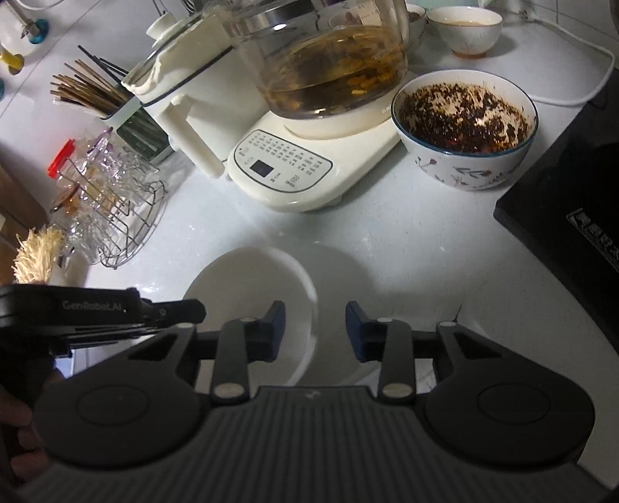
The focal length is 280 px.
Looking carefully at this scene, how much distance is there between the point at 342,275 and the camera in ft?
0.736

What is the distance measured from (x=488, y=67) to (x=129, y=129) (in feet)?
1.933

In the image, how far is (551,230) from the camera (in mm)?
162

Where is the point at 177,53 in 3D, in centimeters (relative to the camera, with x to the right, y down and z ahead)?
(-14.7, -19.8, 23.7)

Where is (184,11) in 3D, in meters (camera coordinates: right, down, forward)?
(-0.237, -0.415, 0.362)

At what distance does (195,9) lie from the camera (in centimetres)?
33.6

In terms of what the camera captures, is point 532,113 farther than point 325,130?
No

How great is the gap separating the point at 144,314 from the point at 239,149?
0.753 feet

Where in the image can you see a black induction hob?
(573, 197)

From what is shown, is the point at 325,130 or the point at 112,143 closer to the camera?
the point at 325,130

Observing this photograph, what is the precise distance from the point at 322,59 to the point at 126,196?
1.051 feet

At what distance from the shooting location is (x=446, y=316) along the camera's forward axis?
6.99 inches

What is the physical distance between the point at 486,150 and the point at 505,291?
0.130m

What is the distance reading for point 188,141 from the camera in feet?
0.921

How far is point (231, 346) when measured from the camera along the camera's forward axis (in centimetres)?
7.6

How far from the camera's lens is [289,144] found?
0.281 m

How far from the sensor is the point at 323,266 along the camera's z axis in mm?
236

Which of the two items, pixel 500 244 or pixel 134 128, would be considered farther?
pixel 134 128
